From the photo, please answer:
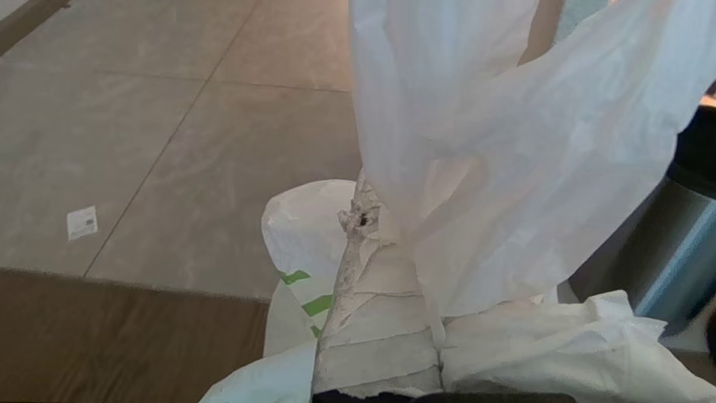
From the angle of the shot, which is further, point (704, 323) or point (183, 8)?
point (183, 8)

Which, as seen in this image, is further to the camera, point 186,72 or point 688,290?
point 186,72

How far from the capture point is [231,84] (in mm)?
1277

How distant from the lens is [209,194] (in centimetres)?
101.2

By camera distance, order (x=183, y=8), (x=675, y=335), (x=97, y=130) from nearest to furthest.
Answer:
(x=675, y=335) → (x=97, y=130) → (x=183, y=8)

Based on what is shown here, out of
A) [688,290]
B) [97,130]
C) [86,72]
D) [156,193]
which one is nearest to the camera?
[688,290]

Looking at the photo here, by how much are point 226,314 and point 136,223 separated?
283 millimetres

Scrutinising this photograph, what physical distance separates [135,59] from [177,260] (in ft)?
2.404

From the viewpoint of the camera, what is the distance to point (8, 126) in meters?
1.159

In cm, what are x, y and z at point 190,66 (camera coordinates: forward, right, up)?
(134.0, -44.8, 36.3)

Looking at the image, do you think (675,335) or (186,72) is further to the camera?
(186,72)

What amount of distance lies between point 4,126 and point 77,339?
647 mm

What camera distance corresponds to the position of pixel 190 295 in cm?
85.3

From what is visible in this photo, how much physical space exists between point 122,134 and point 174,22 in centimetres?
52.8

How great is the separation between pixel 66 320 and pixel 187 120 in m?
0.525

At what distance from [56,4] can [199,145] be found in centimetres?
87.1

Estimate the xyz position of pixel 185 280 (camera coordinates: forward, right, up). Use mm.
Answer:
(872, -298, -136)

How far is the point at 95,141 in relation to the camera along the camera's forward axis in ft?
3.679

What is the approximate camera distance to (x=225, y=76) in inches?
51.14

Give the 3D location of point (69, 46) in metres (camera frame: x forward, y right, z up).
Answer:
(1.406, -0.809, 0.436)

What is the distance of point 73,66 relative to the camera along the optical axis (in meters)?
1.331

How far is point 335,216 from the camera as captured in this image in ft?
0.762

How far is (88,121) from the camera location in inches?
46.23
